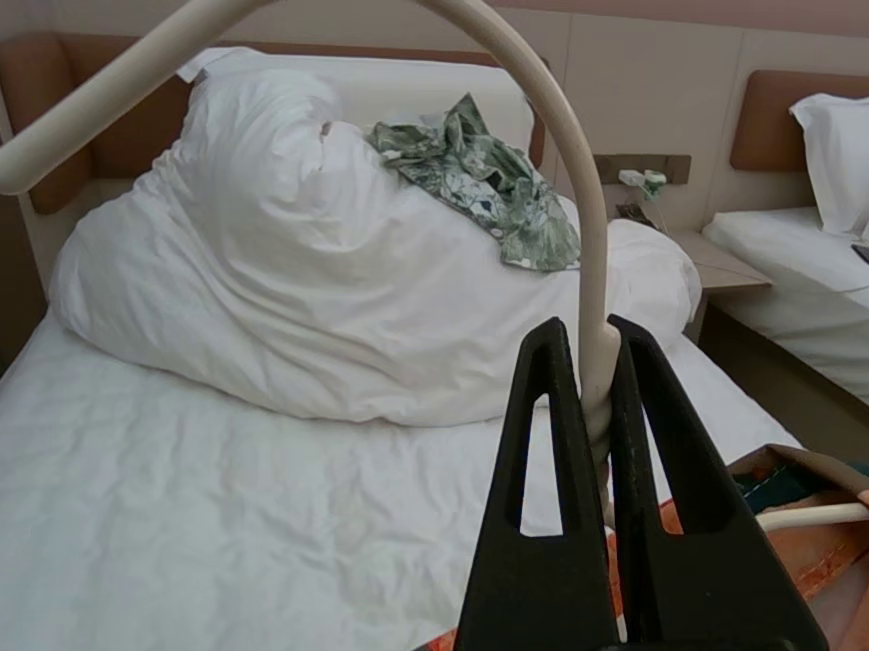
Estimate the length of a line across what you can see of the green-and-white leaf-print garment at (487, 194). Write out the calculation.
Real size ≈ 31.9 cm
Edge pixels: (422, 124), (558, 270)
Apparent size = √((558 − 422)² + (270 − 124)²) = 200 px
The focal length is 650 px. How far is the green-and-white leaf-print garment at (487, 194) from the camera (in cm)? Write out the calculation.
Depth = focal length × real size ÷ apparent size = 650 × 31.9 ÷ 200 = 103.7 cm
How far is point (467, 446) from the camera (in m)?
0.935
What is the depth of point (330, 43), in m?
1.493
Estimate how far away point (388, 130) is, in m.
1.025
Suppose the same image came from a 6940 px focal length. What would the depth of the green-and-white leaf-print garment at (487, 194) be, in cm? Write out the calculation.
Depth = focal length × real size ÷ apparent size = 6940 × 31.9 ÷ 200 = 1106.9 cm
